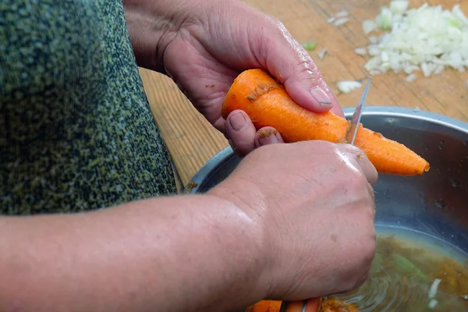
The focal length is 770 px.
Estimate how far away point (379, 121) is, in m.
0.60
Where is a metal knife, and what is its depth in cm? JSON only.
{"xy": [357, 115], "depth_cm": 51.3}
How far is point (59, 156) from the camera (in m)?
0.45
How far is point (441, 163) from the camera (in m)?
0.60
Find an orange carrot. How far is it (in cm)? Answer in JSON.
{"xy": [313, 125], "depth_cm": 51.5}
